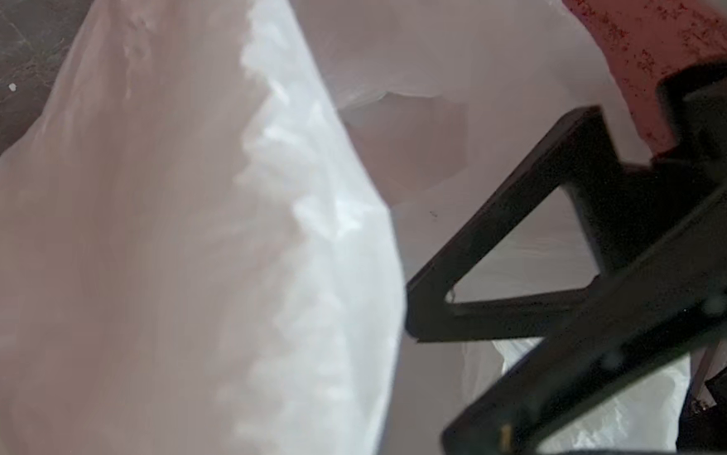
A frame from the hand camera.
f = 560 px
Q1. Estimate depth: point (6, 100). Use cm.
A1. about 35.0 cm

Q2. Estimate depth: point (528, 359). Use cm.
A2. about 10.9 cm

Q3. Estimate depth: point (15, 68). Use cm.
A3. about 37.2 cm

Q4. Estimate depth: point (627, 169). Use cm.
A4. about 19.2 cm

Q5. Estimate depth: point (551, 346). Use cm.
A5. about 10.8 cm

